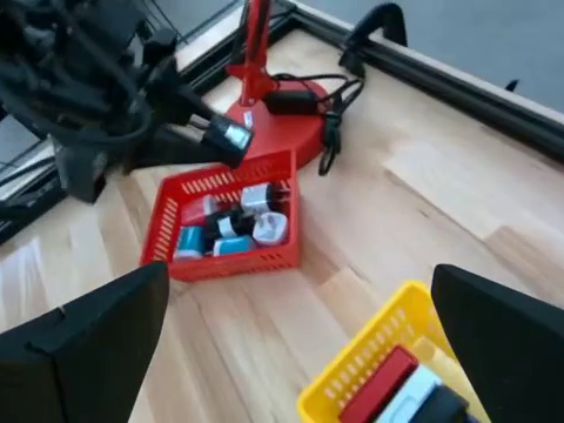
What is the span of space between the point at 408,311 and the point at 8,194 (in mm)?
656

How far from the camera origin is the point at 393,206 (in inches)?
14.01

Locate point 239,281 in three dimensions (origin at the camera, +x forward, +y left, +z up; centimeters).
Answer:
(36.9, 4.2, -6.8)

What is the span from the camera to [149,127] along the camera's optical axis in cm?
28.0

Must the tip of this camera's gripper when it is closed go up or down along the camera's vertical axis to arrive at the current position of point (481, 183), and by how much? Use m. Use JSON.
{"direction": "up", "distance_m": 0.043}

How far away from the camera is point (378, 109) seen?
0.431 metres

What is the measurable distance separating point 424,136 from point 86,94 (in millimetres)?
307

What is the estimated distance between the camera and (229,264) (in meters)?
0.348

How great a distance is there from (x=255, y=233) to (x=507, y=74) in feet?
5.202

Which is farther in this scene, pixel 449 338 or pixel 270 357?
pixel 270 357

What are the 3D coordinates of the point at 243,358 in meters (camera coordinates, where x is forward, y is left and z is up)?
(0.323, 0.033, -0.126)

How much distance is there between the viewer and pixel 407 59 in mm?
436

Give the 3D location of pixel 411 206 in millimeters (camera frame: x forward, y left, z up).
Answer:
(349, -117, 5)

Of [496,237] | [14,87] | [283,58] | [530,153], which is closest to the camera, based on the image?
[14,87]

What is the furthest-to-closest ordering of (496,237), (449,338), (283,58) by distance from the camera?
(283,58), (496,237), (449,338)

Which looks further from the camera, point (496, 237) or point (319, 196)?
point (319, 196)

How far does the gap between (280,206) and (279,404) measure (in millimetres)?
174

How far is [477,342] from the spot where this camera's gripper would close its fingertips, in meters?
0.045

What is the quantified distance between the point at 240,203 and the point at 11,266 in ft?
1.207

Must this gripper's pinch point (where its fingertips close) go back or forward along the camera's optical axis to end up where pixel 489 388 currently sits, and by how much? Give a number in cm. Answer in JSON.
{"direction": "back", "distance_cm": 2.4}

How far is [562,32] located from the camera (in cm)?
154.8

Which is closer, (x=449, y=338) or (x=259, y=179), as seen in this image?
(x=449, y=338)

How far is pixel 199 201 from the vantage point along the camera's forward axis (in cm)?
41.0

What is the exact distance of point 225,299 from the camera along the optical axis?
36.4cm

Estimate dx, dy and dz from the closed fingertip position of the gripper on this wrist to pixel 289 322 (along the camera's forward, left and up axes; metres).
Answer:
(0.218, 0.000, -0.076)

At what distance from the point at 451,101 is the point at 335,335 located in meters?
0.263

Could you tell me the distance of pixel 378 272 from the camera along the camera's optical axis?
0.325 m
